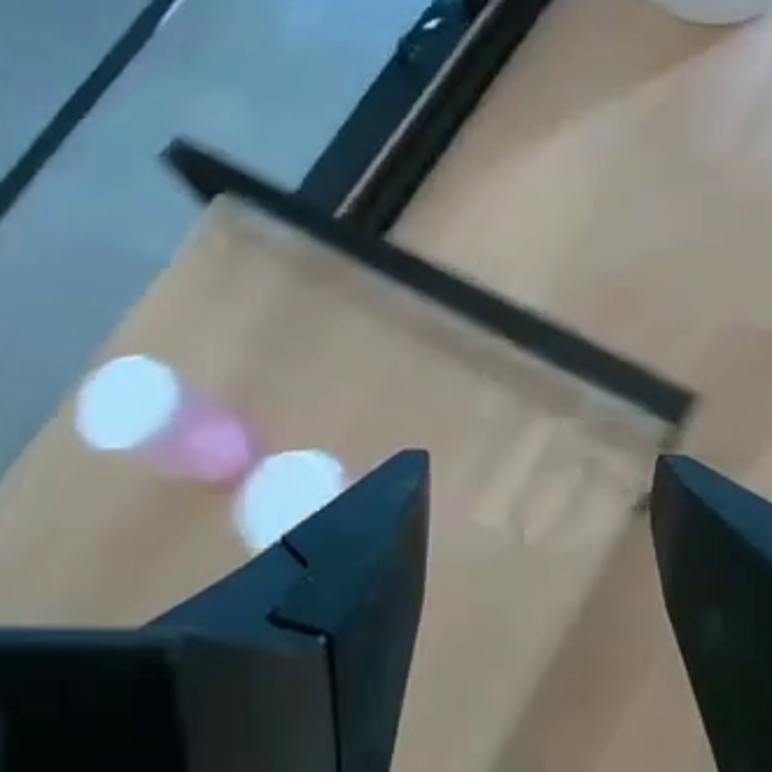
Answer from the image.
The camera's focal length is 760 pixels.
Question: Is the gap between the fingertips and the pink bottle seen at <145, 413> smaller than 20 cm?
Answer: yep

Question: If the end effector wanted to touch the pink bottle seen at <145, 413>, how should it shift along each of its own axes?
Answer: 9.9 cm to the left, 2.8 cm down, 8.9 cm forward

